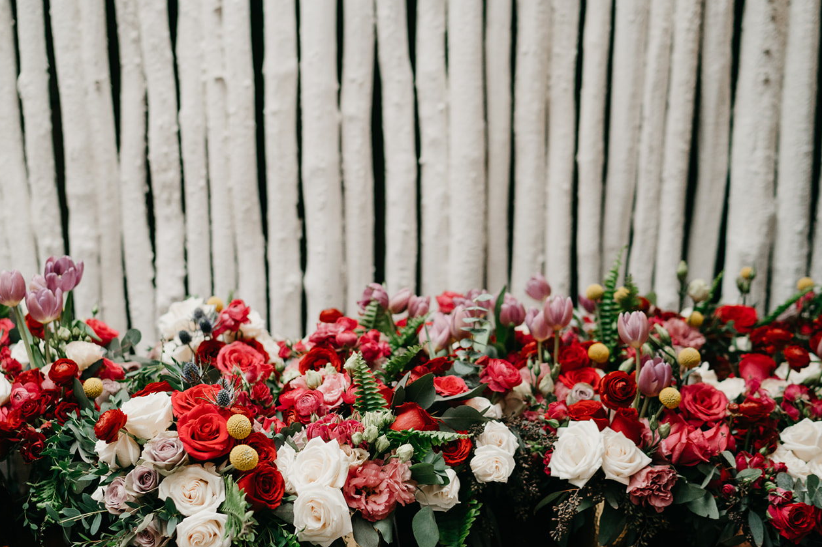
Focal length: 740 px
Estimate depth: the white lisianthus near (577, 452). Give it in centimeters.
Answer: 77.7 centimeters
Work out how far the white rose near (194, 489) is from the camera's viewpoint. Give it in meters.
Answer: 0.701 meters
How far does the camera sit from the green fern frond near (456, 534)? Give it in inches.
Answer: 29.6 inches
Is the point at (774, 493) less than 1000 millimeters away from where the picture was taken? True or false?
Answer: true
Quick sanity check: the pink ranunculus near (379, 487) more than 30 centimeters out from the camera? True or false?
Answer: true
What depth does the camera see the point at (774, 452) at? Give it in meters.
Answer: 0.830 meters
